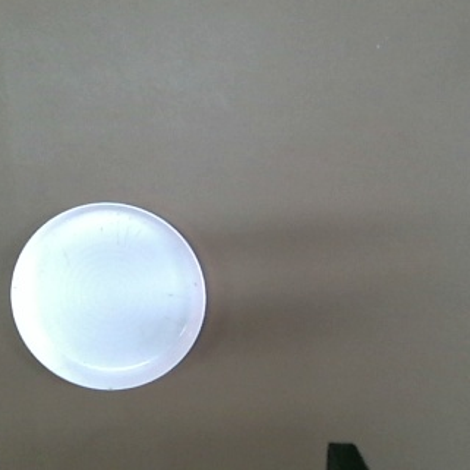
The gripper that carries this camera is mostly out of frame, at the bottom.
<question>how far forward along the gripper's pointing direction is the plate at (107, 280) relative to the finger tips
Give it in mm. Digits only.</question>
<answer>391</answer>
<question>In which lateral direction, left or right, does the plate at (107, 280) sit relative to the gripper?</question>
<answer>left</answer>
